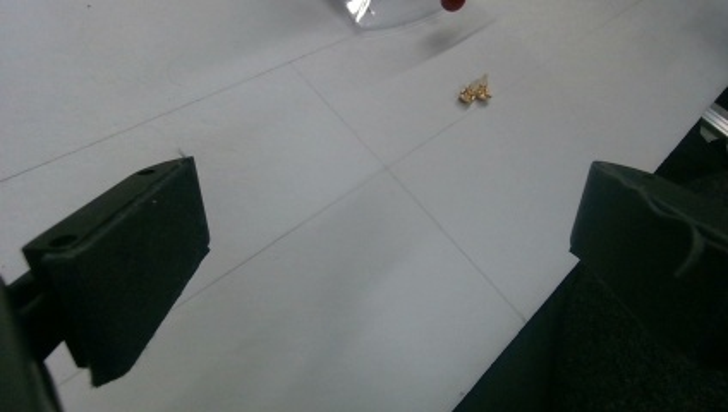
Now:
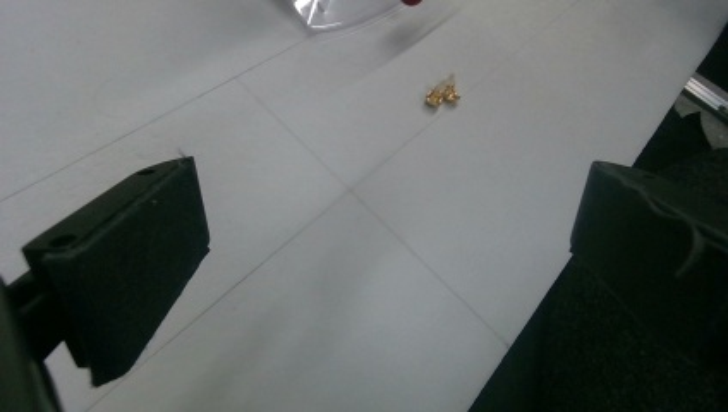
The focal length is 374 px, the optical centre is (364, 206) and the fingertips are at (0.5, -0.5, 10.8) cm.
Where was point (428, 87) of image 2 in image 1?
[462, 85]
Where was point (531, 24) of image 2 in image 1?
[561, 39]
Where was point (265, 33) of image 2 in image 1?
[317, 27]
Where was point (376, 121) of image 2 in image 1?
[413, 110]
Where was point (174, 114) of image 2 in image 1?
[234, 88]
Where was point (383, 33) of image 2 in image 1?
[423, 35]
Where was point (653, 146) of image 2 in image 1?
[677, 163]
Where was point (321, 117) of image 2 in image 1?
[364, 103]
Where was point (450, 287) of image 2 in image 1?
[478, 267]
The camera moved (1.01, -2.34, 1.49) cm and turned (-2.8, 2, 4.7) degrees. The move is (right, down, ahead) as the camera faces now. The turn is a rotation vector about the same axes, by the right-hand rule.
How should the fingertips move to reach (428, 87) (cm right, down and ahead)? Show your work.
In image 1: (462, 85)
Lens distortion: small
Without the rotation = (462, 85) rotated by (2.8, -2, -4.7) degrees = (439, 58)
Parallax in y = 58 - 87 = -29 px
Pixels from centre = 58 - 206 = -148 px
Depth = (focal length × move down - pixels from centre × move ahead) / parallax = (374 × (-2.34) - (-148) × 1.49) / (-29) = (-875.16 - (-220.52)) / (-29) = -654.64 / (-29) = 22.6 cm
Right of the camera = (x - centre x) × depth / focal length = (428 - 364) × 22.6 / 374 = 3.9 cm
Down from the camera = (y - centre y) × depth / focal length = (87 - 206) × 22.6 / 374 = -7.2 cm
Offset = (right, down, depth) - fingertips = (3.9, -7.2, 22.6) - (0.5, -0.5, 10.8) = (3.4, -6.7, 11.8) cm
Between the fingers? no
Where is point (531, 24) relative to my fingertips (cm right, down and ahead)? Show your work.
In image 1: (561, 39)
Lens distortion: small
Without the rotation = (561, 39) rotated by (2.8, -2, -4.7) degrees = (534, 4)
Parallax in y = 4 - 24 = -20 px
Pixels from centre = 4 - 206 = -202 px
Depth = (focal length × move down - pixels from centre × move ahead) / parallax = (374 × (-2.34) - (-202) × 1.49) / (-20) = (-875.16 - (-300.98)) / (-20) = -574.18 / (-20) = 28.7 cm
Right of the camera ≈ 13.0 cm
Down from the camera ≈ -14.1 cm
Offset = (right, down, depth) - fingertips = (13.0, -14.1, 28.7) - (0.5, -0.5, 10.8) = (12.5, -13.6, 17.9) cm
Between the fingers? no
